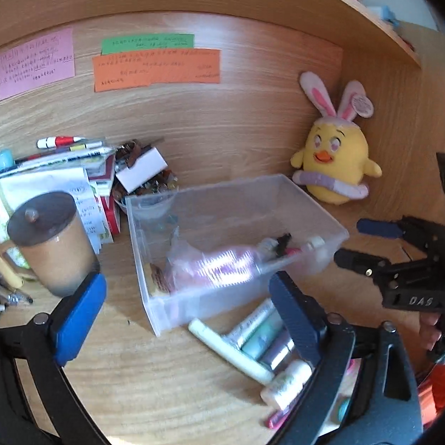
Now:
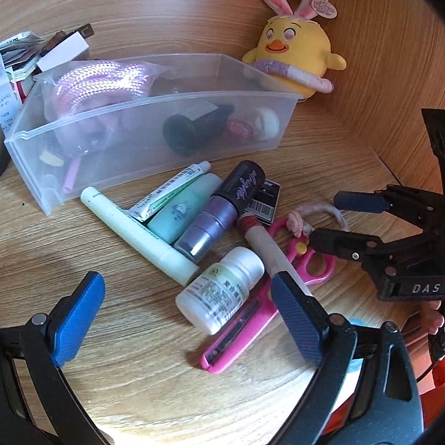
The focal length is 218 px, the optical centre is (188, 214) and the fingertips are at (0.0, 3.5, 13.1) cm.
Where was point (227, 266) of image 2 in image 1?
[292, 374]
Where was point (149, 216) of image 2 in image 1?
[243, 344]
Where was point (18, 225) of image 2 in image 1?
[129, 341]
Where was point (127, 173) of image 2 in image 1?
[219, 307]
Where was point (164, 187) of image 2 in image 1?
[251, 322]
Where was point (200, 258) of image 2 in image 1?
[276, 369]
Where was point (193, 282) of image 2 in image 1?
[271, 383]
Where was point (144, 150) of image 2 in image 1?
[232, 293]
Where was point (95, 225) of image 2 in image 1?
[200, 347]
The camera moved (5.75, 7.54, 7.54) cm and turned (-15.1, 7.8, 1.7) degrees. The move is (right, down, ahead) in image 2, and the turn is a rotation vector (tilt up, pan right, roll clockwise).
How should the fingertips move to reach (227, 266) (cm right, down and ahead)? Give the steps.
Same point in image 1: (292, 374)
Lens distortion: too large to triangulate
Depth: about 11.2 cm
Right of the camera: about 2.1 cm
Down from the camera: about 2.8 cm
From the fingertips = (right, down, depth) - fingertips = (2.1, 2.8, 11.2) - (0.0, 3.5, 13.1) = (2.1, -0.7, -1.9) cm
Between the fingers? maybe
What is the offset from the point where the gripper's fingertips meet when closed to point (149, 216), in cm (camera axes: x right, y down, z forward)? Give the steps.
Same point in image 1: (243, 344)
Lens distortion: too large to triangulate
Depth: about 15.1 cm
Right of the camera = (x - centre x) * depth / focal length = (149 - 188) * 15.1 / 218 = -2.7 cm
Down from the camera = (y - centre y) * depth / focal length = (216 - 214) * 15.1 / 218 = 0.1 cm
From the fingertips = (right, down, depth) - fingertips = (-2.7, 0.1, 15.1) - (0.0, 3.5, 13.1) = (-2.7, -3.4, 2.0) cm
Between the fingers? no
